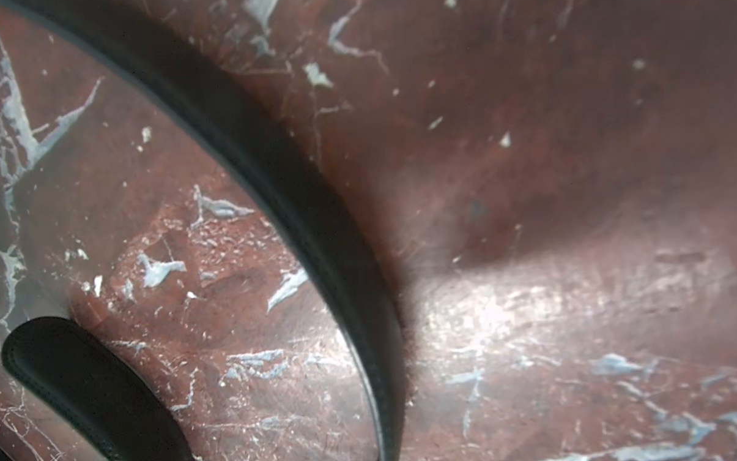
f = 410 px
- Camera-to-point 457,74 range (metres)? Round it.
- I'd say 0.11 metres.
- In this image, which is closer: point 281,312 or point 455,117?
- Point 455,117 is nearer the lens.
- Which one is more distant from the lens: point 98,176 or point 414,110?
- Point 98,176, it's more distant.
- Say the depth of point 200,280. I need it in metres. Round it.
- 0.15 metres or so.
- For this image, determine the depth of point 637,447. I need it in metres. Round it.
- I'd say 0.13 metres.
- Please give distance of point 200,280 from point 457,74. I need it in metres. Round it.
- Looks like 0.11 metres.
